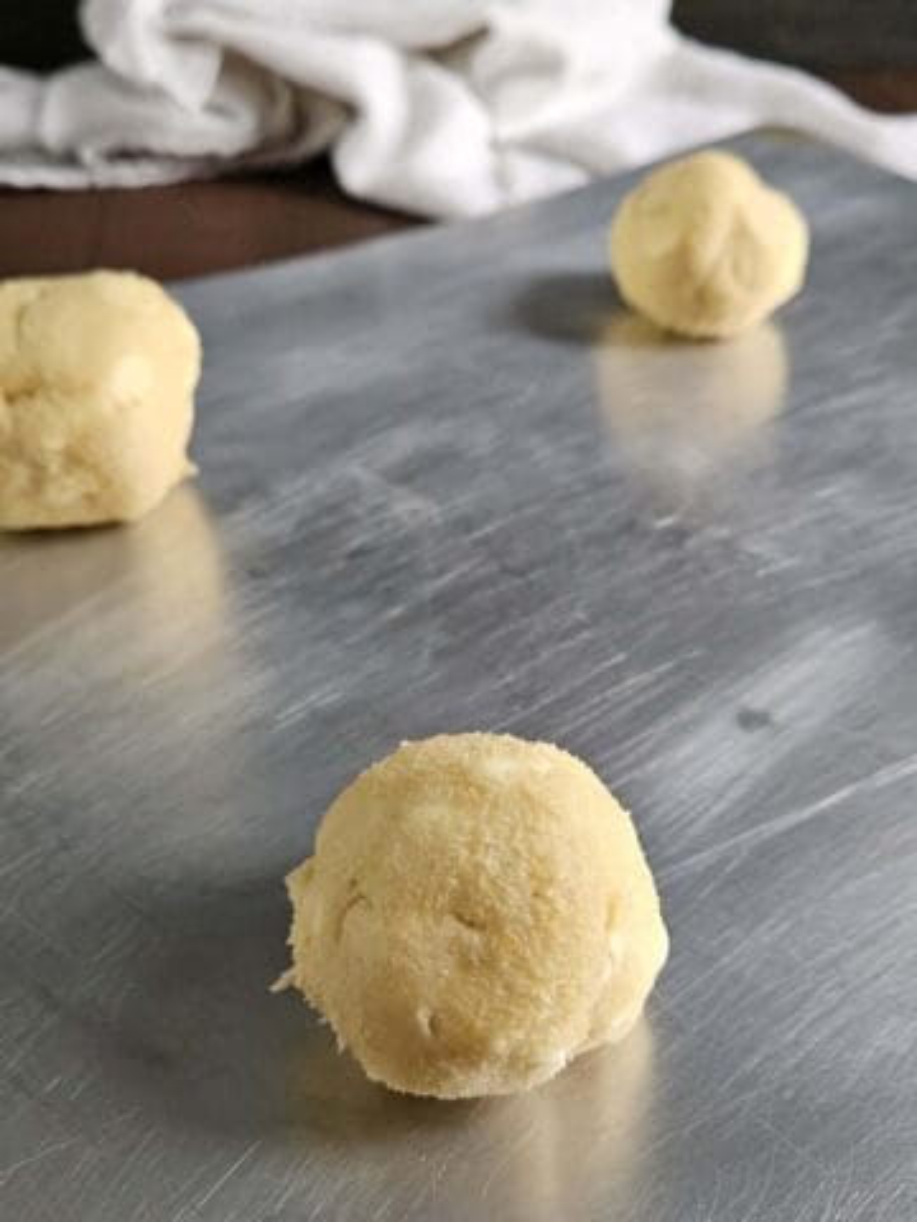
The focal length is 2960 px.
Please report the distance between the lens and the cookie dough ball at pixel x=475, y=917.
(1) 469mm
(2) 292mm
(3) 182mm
(2) 292mm
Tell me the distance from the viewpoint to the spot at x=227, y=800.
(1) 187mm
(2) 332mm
(2) 332mm
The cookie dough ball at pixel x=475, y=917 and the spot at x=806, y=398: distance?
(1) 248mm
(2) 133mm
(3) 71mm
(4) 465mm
(2) 133mm
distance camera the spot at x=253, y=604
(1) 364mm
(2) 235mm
(1) 364mm
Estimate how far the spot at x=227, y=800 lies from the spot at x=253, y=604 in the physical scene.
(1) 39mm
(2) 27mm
(1) 39mm
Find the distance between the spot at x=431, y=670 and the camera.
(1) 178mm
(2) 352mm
(2) 352mm
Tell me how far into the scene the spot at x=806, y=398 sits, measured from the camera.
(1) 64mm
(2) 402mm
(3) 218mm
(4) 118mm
(2) 402mm
